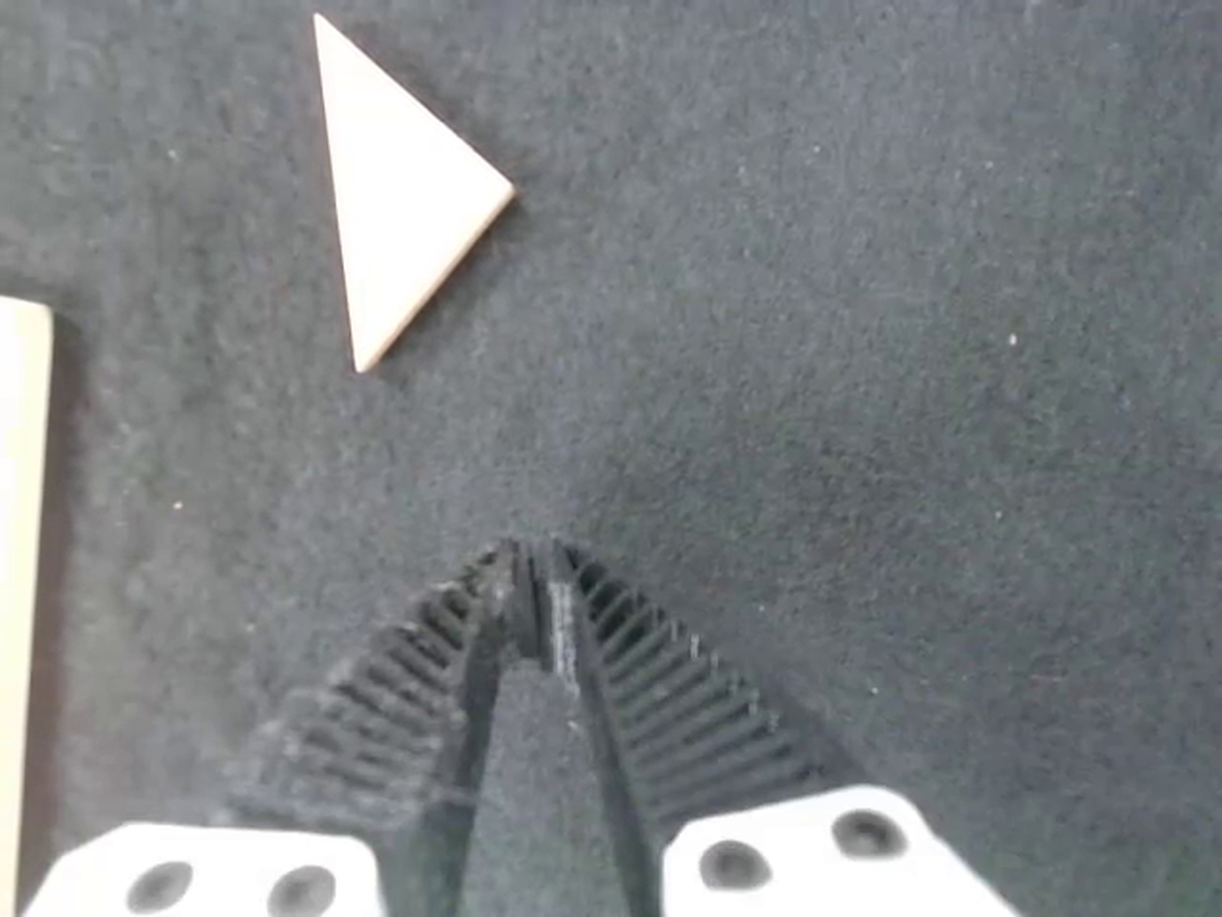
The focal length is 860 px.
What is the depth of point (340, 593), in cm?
13.8
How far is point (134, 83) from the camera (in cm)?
12.5
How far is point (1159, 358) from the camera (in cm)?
13.6
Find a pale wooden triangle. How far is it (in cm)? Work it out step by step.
Position in the image: (403, 191)
Edge pixels: (335, 193), (498, 174)
Apparent size = √((498 - 335)² + (193 - 174)²) = 164 px
Physical size ≈ 2.3 cm
Depth = focal length · physical size / apparent size = 860 · 2.3 / 164 = 12.1 cm
